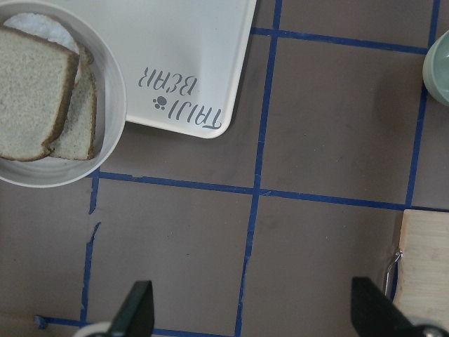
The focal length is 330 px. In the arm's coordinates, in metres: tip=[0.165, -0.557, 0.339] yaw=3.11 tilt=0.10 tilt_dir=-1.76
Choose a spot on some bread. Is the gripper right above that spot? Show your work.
Bread: at (38, 68)
Where the gripper would land: (231, 204)
Offset right in the picture ~ -0.186 m
Offset up in the picture ~ 0.154 m
Picture right, in the arm's axes = (cos(yaw), sin(yaw)) = (cos(3.11), sin(3.11)) = (-1.000, 0.032)
Picture up, in the arm's axes = (-sin(yaw), cos(yaw)) = (-0.032, -1.000)
Move = offset right * picture right + offset up * picture up = -0.186 * (-1.000, 0.032) + 0.154 * (-0.032, -1.000) = (0.181, -0.160) m
New position = tip + move = (0.165, -0.557) + (0.181, -0.160) = (0.346, -0.717) m
Distance to move = sqrt(0.181**2 + (-0.160)**2) = 0.242 m
Lined up (within 0.02 m)? 0.242 >= 0.02, so no
